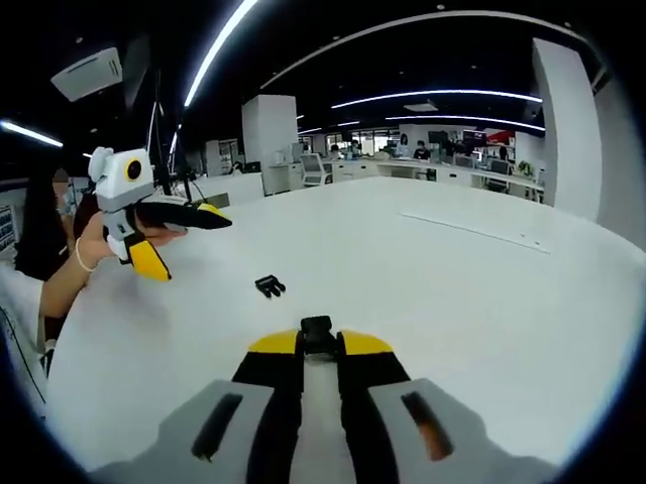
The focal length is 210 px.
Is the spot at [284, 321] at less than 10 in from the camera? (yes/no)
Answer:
Yes
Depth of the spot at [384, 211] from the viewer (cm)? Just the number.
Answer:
41.4
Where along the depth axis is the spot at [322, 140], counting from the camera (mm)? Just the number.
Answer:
5472
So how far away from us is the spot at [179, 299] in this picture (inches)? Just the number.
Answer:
7.1
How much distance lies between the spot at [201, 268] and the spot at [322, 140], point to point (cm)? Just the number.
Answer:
595.2
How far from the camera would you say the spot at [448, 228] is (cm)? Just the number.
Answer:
30.6
